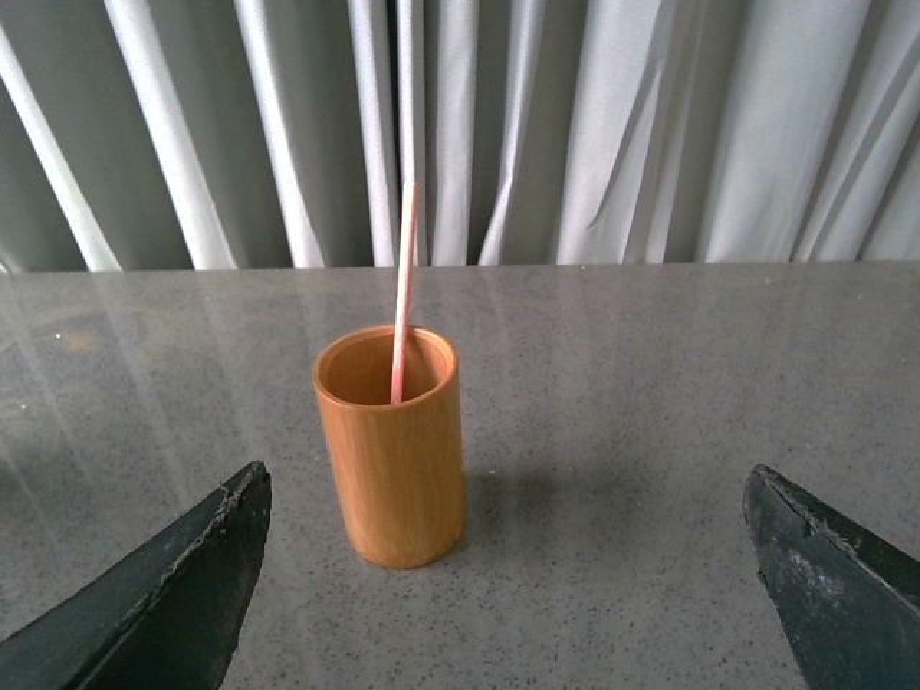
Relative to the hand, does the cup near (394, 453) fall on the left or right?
From what I can see, left.

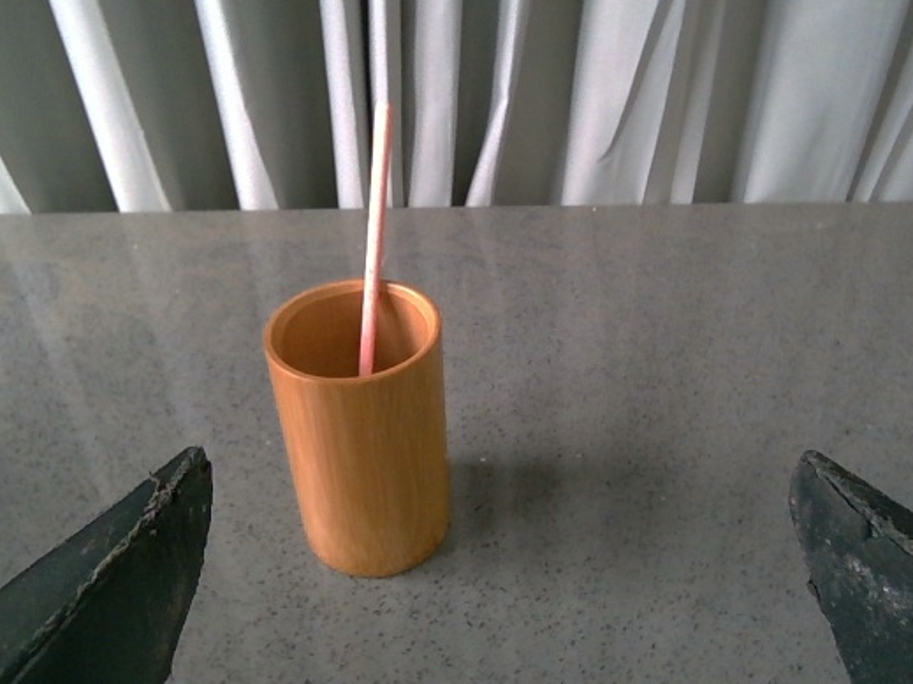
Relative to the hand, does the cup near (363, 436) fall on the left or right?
From what I can see, left.

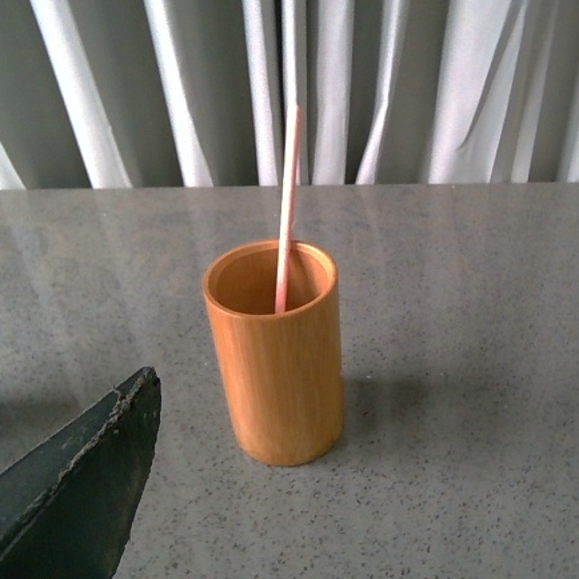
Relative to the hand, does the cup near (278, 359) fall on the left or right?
From what I can see, left.

